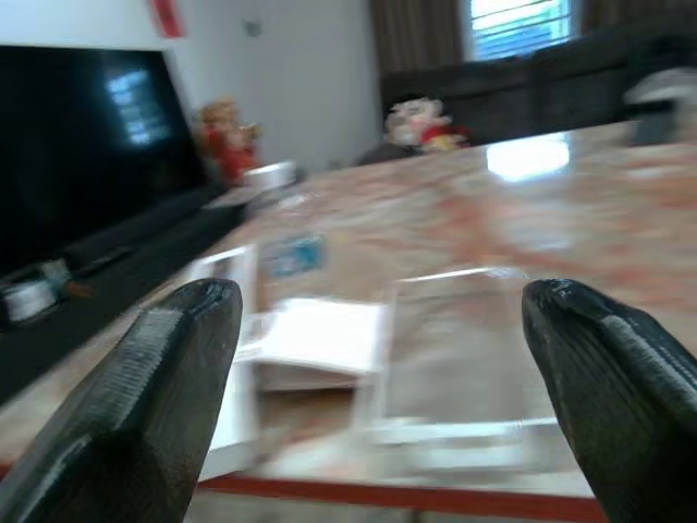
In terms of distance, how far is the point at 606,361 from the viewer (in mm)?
68

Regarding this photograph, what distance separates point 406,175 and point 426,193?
0.135m

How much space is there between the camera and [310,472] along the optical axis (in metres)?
0.247

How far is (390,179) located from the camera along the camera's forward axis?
894 mm

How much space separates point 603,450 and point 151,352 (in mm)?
72

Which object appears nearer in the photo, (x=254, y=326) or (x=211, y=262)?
(x=254, y=326)

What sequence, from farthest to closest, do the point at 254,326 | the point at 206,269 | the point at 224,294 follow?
the point at 206,269
the point at 254,326
the point at 224,294

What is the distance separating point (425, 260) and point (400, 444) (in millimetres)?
255

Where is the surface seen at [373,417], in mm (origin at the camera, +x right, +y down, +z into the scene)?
(14, 98, 274)

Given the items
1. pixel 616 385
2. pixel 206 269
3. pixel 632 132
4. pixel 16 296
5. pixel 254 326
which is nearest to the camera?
pixel 616 385

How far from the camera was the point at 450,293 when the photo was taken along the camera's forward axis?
0.393 meters

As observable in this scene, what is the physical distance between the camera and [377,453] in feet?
0.816

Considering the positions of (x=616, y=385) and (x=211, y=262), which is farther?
(x=211, y=262)

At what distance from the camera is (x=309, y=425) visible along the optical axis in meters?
0.280

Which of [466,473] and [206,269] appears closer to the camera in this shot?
[466,473]

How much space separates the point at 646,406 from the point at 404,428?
214 millimetres

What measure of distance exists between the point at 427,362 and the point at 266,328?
0.127 meters

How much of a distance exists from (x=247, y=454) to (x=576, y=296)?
0.726ft

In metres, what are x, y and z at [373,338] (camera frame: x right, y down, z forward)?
(0.016, 0.058, 0.327)

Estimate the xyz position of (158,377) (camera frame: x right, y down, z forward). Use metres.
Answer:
(-0.027, 0.016, 0.061)

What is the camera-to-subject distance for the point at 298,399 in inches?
11.93

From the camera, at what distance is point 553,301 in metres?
0.084

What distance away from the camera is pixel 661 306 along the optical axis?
0.320m
